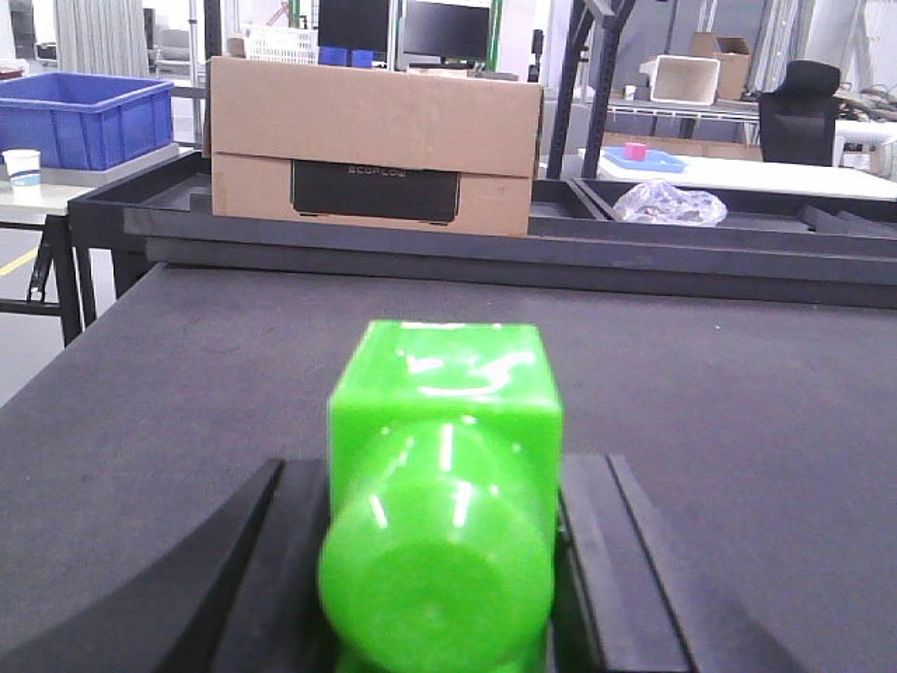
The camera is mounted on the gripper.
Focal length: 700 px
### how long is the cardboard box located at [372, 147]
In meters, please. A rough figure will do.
0.45

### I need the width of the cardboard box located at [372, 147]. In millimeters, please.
210

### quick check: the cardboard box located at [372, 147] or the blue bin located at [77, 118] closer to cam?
cardboard box

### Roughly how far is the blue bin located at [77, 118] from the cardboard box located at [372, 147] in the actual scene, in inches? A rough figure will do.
32

